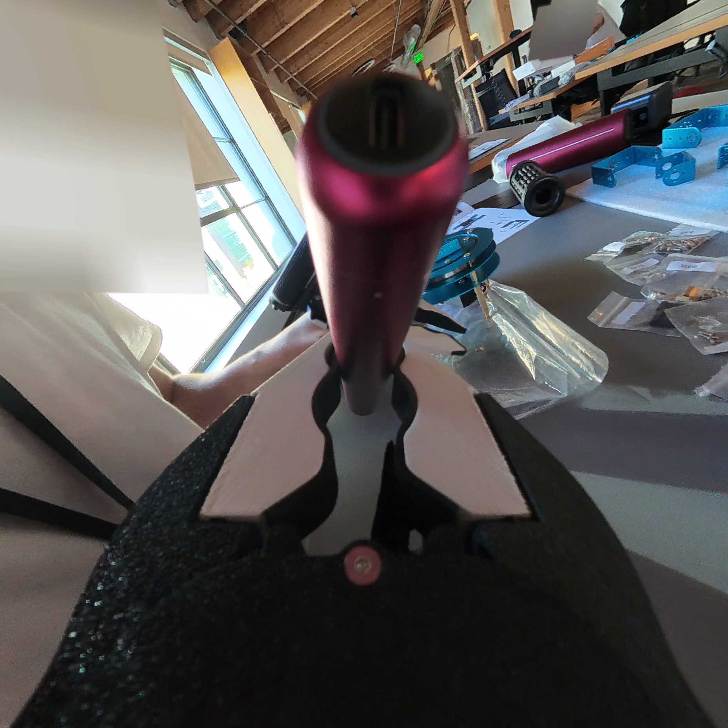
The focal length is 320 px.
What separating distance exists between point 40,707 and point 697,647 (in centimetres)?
19.4

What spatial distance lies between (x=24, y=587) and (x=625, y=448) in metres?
0.35

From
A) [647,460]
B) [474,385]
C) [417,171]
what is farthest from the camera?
[474,385]

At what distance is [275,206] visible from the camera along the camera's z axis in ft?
15.82

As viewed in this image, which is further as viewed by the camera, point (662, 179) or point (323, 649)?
point (662, 179)

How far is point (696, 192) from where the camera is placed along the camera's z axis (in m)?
0.34

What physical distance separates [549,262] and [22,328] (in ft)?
1.66

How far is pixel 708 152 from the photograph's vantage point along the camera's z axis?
1.274 ft

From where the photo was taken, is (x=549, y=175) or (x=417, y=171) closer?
(x=417, y=171)

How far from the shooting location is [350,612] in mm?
46

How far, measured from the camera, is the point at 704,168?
36.4 centimetres

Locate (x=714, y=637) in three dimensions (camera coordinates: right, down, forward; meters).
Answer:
(0.132, 0.103, 0.118)

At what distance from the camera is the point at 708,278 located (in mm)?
238

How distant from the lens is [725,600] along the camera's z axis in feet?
0.40

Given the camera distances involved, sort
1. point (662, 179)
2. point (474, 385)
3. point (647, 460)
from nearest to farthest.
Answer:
point (647, 460), point (474, 385), point (662, 179)

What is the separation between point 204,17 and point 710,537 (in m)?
6.46

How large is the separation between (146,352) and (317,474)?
37.6 centimetres

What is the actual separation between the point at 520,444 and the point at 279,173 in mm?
5386

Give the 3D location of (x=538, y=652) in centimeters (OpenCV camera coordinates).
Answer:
(2.3, 3.9, 4.2)

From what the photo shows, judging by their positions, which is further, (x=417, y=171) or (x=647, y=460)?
(x=647, y=460)

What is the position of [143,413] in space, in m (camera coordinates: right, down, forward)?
(-0.202, 0.046, 0.292)

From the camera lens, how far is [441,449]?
0.08 m

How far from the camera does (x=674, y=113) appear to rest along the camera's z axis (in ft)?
1.73
